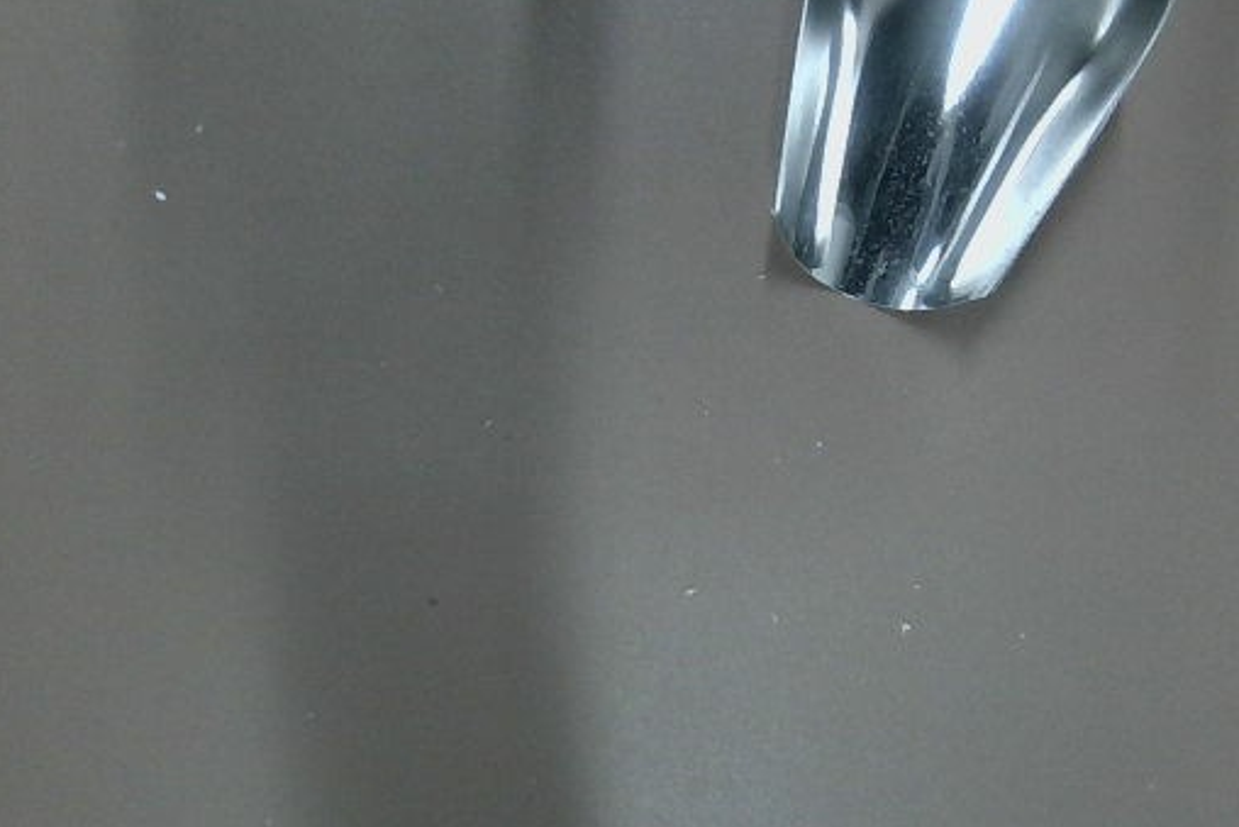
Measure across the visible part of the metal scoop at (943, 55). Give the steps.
True span ≈ 9.2 cm
Opposite edges: (803, 29), (1125, 89)
Span in the image = √((1125 - 803)² + (89 - 29)²) = 328 px
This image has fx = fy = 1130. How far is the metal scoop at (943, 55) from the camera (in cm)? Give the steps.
Depth = focal length × true span / span in the image = 1130 × 9.2 / 328 = 31.7 cm
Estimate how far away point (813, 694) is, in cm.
35.0
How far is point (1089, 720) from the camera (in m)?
0.352
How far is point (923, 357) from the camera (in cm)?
34.4
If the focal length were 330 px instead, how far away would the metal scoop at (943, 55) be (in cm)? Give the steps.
Depth = focal length × true span / span in the image = 330 × 9.2 / 328 = 9.3 cm
